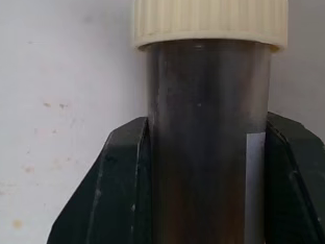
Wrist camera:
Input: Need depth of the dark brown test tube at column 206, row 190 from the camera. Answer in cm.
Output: about 8.0 cm
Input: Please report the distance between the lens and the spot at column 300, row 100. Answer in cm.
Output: about 10.3 cm
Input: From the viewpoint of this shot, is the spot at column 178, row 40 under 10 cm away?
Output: yes
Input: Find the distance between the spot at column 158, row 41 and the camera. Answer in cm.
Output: about 8.0 cm
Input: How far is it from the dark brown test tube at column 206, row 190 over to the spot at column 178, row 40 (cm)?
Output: about 2.9 cm
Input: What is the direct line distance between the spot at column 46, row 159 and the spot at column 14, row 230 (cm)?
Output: about 2.3 cm
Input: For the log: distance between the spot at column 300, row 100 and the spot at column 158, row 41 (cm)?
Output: about 4.3 cm
